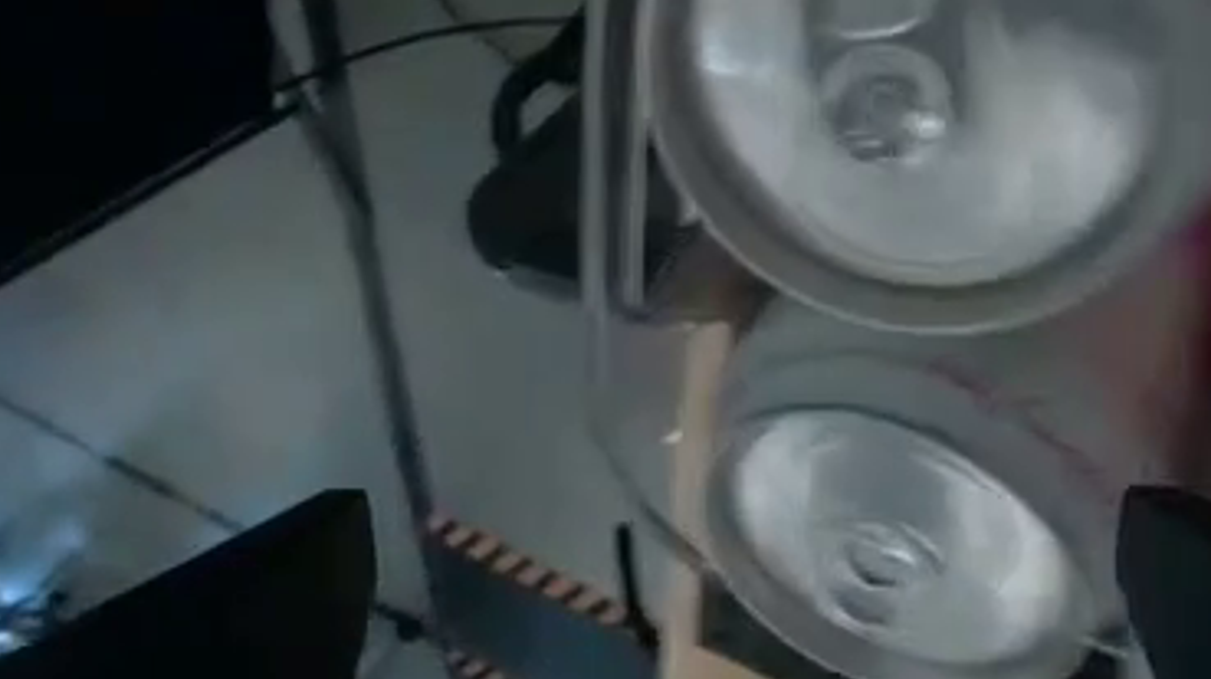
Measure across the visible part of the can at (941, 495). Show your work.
Actual size: about 6.2 cm
Endpoints: (700, 524), (1173, 469)
Size in the image = sqrt((1173 - 700)^2 + (524 - 469)^2) = 476 px
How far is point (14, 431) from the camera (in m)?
3.147
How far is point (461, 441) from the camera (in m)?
2.083
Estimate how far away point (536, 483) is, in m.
2.018
